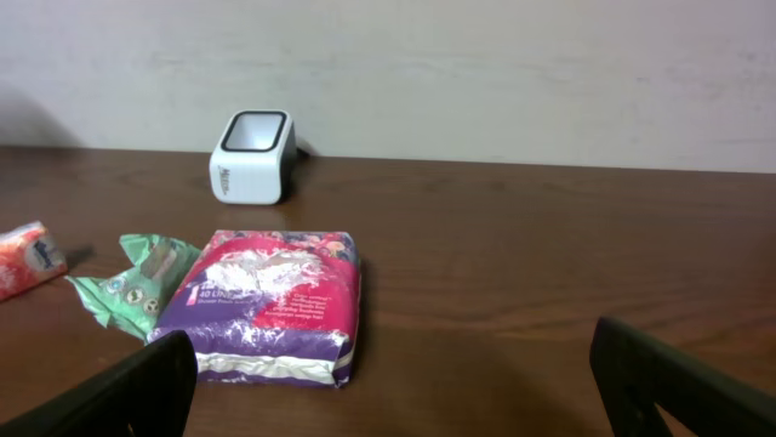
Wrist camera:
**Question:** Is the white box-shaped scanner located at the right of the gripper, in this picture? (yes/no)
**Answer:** no

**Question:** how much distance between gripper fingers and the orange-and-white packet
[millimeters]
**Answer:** 403 mm

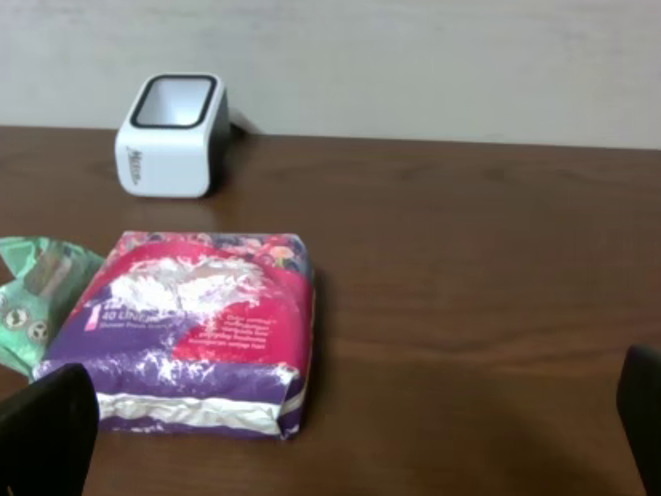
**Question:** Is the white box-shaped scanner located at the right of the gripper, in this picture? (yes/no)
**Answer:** no

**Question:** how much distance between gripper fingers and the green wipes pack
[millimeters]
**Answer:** 275 mm

